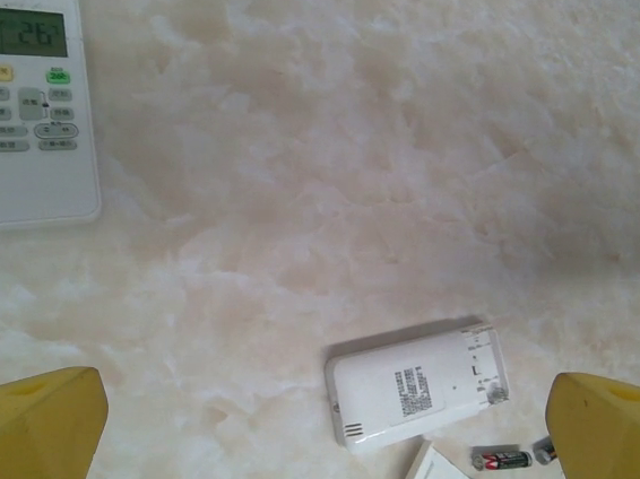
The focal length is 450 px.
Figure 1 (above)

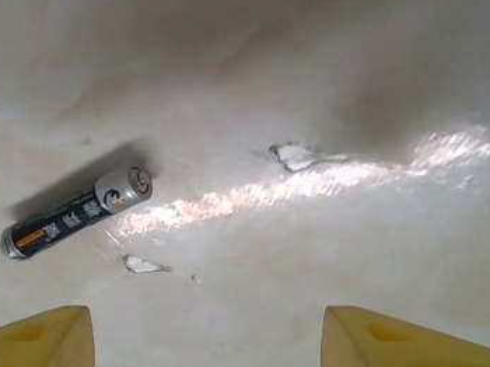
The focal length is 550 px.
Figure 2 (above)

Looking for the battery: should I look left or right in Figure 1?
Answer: right
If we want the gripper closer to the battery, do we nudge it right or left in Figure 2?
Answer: left
